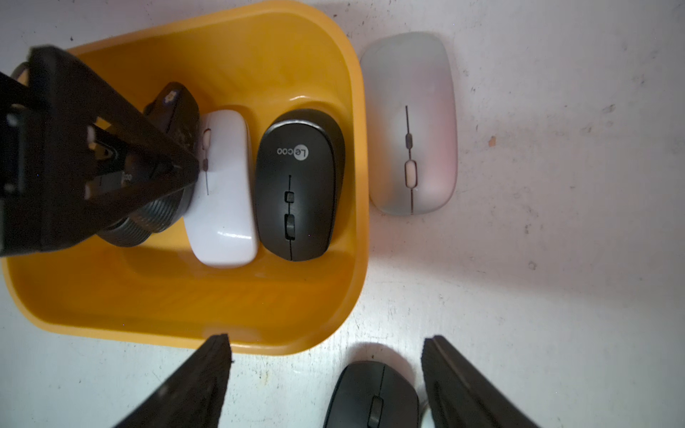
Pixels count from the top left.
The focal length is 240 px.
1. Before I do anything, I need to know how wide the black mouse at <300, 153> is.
Around 57mm.
